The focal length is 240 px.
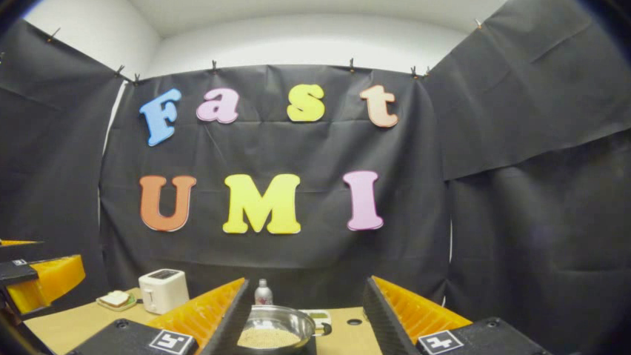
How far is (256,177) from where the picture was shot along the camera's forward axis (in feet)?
3.689

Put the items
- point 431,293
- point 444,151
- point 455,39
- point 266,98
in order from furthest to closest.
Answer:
point 455,39, point 266,98, point 444,151, point 431,293

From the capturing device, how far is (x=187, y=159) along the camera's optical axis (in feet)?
3.583

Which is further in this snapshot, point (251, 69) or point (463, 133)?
point (251, 69)

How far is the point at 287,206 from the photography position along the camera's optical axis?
1.099 m

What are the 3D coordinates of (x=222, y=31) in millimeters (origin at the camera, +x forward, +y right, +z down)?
(1855, -915, -1704)

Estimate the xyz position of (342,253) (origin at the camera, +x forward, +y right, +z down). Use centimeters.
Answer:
(103.0, 12.6, 39.2)

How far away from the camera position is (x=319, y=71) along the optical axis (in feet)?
4.457

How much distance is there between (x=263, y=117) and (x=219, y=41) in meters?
1.419

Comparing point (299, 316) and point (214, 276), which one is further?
point (214, 276)

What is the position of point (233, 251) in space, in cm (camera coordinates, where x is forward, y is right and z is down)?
(100.7, -37.7, 38.6)

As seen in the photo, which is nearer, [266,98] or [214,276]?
[214,276]

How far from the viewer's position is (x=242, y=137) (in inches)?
46.12

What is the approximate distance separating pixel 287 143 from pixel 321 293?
0.848 m

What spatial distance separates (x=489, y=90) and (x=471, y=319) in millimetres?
1154

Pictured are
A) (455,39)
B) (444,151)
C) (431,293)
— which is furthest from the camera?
(455,39)

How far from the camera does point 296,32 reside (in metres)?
1.845

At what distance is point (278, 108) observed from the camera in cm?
125.2

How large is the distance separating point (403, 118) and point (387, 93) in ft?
0.712

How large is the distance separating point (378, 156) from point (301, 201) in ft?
1.513

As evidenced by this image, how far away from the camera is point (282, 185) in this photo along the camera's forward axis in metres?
1.129

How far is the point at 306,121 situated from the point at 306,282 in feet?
3.020

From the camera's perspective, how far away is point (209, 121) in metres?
1.173
